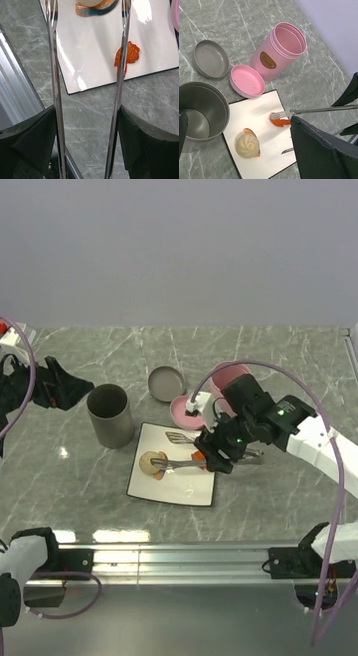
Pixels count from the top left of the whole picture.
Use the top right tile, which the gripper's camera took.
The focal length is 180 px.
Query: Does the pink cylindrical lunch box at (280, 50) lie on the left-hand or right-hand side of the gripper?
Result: Right.
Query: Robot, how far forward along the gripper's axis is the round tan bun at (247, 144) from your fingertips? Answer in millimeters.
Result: Approx. 105mm.
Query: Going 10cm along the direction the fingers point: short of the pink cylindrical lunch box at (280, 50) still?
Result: Yes.
